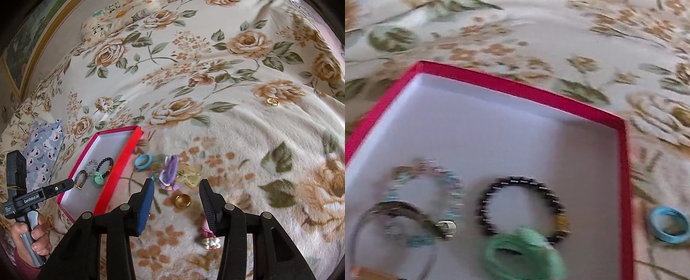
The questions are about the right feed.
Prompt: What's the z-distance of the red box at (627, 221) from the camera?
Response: around 203 mm

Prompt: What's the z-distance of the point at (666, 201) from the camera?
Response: around 252 mm

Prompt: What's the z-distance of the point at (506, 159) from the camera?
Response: around 254 mm

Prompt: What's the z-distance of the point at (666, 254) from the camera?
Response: around 212 mm

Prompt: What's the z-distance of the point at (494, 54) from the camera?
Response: around 366 mm

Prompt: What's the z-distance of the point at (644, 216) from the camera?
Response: around 237 mm

